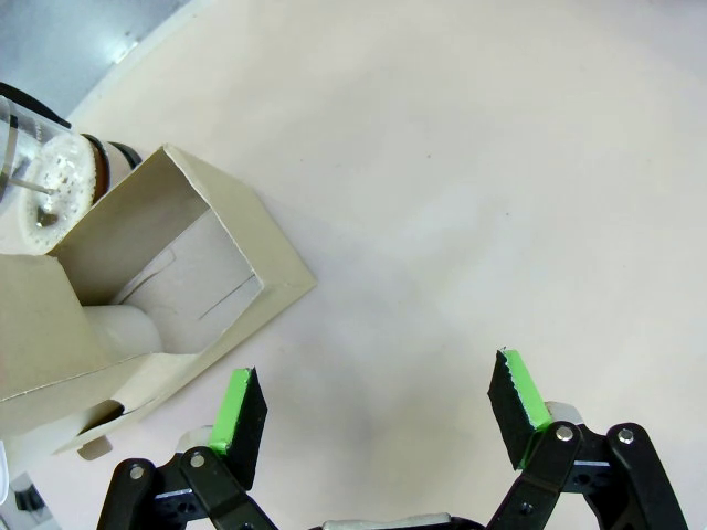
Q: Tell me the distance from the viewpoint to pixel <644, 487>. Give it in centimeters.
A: around 6.5 centimeters
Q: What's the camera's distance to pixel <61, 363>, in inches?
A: around 5.0 inches
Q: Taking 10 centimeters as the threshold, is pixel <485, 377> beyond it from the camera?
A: yes
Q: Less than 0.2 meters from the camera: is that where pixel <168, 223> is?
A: no
